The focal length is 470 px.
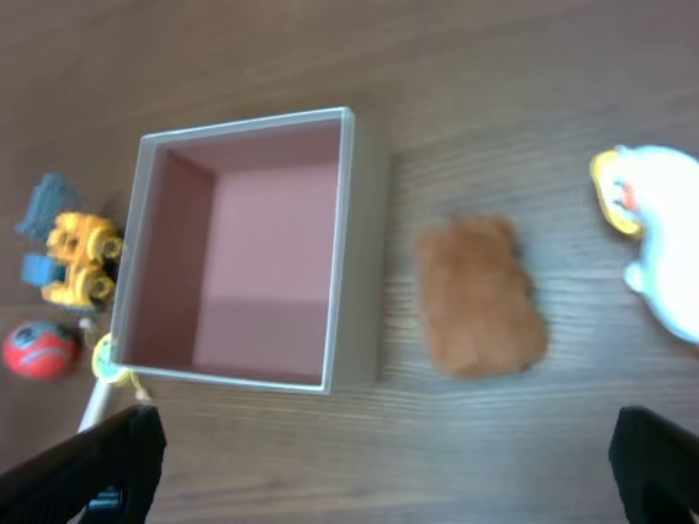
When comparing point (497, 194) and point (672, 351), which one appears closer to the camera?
point (672, 351)

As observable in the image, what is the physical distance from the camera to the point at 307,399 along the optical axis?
0.396 metres

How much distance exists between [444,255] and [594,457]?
0.551ft

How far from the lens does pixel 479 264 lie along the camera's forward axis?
0.921ft

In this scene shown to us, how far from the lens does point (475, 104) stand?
15.12 inches

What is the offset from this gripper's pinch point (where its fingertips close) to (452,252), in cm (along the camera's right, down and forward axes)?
(5.8, -4.0, 19.4)

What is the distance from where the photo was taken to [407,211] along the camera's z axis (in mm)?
391

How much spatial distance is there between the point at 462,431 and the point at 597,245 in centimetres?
16.5

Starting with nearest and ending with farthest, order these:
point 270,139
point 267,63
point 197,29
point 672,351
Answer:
point 672,351 < point 270,139 < point 267,63 < point 197,29

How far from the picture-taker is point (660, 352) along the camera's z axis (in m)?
0.295

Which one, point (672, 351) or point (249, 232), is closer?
point (672, 351)

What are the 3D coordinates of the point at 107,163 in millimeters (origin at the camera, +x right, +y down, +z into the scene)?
(-279, -114, 561)

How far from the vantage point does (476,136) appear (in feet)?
1.240

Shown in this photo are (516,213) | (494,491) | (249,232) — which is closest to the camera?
(494,491)

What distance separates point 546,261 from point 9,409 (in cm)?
58.4

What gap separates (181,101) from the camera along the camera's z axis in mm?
531

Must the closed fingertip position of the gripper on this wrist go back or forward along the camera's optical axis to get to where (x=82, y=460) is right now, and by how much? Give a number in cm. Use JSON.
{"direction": "back", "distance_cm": 2.0}

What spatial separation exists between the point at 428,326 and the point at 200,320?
252mm

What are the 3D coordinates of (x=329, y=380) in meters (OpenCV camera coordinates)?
(-0.012, 0.075, 0.299)

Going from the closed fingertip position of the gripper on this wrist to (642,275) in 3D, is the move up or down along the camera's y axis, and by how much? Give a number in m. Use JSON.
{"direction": "up", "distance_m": 0.026}

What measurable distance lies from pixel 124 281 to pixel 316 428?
19.4 cm

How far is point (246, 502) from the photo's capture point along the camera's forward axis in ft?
1.313

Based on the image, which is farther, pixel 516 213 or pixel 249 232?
pixel 249 232

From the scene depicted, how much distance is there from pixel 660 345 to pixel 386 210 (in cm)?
22.2

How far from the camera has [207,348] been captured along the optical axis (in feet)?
1.468

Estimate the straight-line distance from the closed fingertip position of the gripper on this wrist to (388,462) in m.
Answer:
0.289

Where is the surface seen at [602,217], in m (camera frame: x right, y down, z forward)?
(0.181, -0.032, 0.326)
